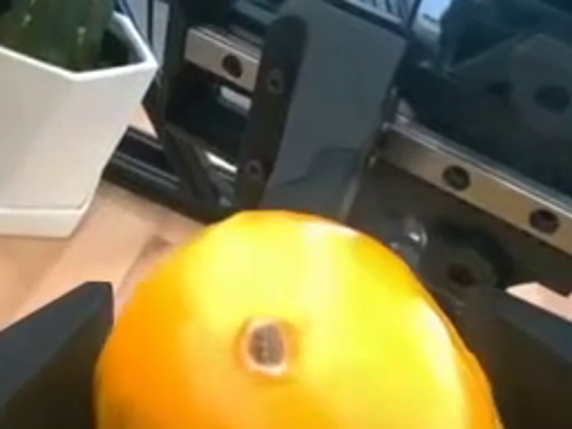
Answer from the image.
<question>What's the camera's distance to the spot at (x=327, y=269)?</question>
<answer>It's about 79 mm away.</answer>
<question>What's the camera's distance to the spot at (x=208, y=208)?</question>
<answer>It's about 605 mm away.</answer>
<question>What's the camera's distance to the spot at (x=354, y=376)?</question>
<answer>It's about 71 mm away.</answer>
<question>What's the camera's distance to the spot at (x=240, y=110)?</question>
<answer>It's about 195 mm away.</answer>
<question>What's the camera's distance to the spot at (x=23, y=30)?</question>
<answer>It's about 448 mm away.</answer>
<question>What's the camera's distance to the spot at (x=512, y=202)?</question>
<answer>It's about 160 mm away.</answer>
